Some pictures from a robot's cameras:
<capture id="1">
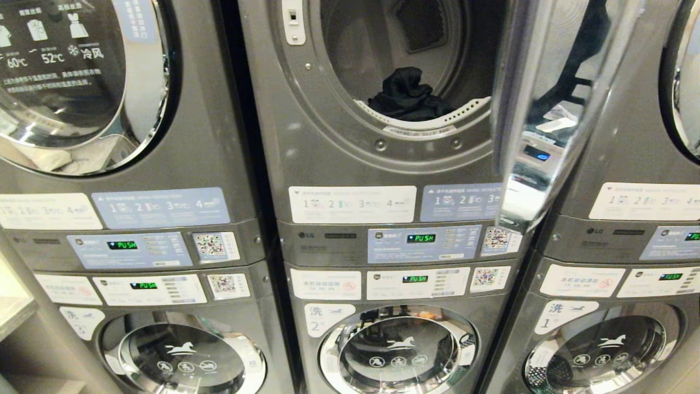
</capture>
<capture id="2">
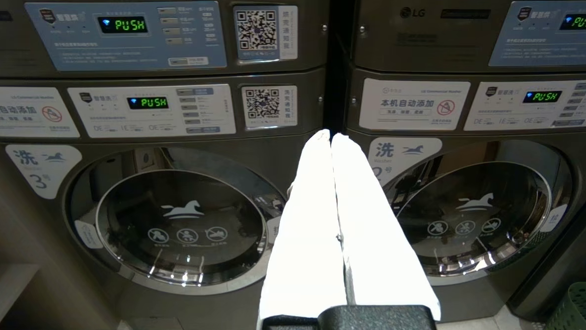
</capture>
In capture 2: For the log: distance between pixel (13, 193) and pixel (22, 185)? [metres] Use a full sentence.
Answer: The straight-line distance between pixel (13, 193) and pixel (22, 185) is 0.030 meters.
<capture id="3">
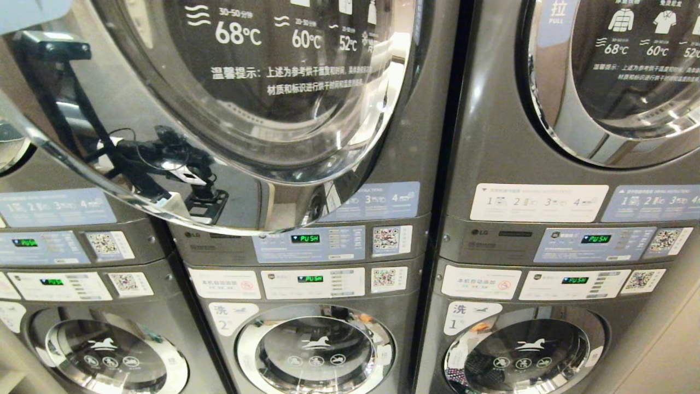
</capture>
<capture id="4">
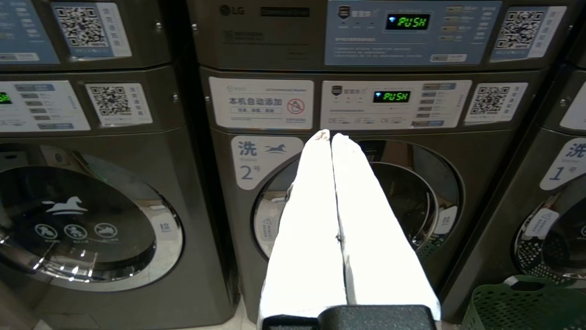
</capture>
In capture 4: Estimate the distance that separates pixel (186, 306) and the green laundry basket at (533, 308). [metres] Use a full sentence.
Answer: The green laundry basket at (533, 308) lies at a distance from pixel (186, 306) of about 1.142 meters.
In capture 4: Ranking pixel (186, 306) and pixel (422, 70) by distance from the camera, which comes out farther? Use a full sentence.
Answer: Looking at pixel (186, 306) and pixel (422, 70), the one further back is pixel (186, 306).
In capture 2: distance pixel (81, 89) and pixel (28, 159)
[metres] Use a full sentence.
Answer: Pixel (28, 159) lies at a distance from pixel (81, 89) of about 0.245 meters.
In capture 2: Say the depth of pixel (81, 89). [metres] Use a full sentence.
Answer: The camera sees pixel (81, 89) at a depth of 0.576 meters.
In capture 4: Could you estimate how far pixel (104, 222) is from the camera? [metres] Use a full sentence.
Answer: Pixel (104, 222) appears at a camera distance of 0.842 meters.
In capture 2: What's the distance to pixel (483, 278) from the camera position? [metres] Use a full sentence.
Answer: Pixel (483, 278) lies at roughly 0.998 meters from the camera.
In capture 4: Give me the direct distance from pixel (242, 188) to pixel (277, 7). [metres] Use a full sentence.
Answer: Between pixel (242, 188) and pixel (277, 7), the distance is 0.401 meters.
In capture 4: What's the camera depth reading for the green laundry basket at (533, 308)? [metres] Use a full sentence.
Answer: The green laundry basket at (533, 308) lies at roughly 1.033 meters from the camera.
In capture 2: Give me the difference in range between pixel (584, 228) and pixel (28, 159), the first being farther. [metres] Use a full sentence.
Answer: Relative to pixel (28, 159), pixel (584, 228) is further back by 0.212 meters.
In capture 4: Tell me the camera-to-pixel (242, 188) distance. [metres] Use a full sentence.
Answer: Measured from the camera, pixel (242, 188) is 0.760 meters away.
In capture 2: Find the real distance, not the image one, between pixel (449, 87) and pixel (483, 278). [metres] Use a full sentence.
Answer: Pixel (449, 87) and pixel (483, 278) are 0.713 meters apart.
